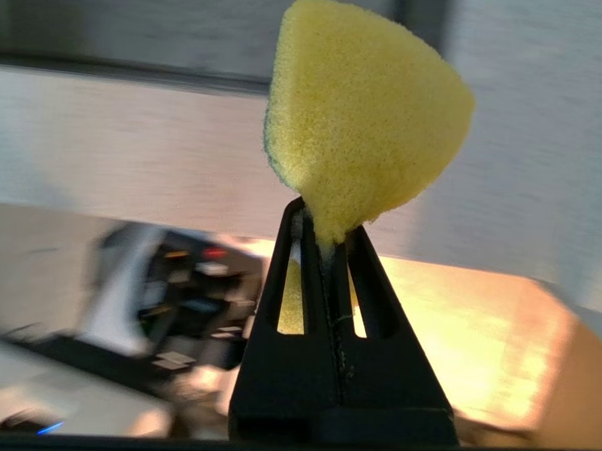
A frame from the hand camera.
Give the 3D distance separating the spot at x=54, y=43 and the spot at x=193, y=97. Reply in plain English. Estimated: 310 millimetres.
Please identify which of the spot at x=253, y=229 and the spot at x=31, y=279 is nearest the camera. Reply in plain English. The spot at x=253, y=229, I think.
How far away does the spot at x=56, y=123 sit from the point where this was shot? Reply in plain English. 297 millimetres or so.
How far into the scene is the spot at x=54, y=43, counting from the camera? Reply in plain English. 469 millimetres or so.
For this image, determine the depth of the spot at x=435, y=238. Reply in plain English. About 304 millimetres from the camera.
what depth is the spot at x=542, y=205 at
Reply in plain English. I'd say 292 millimetres.
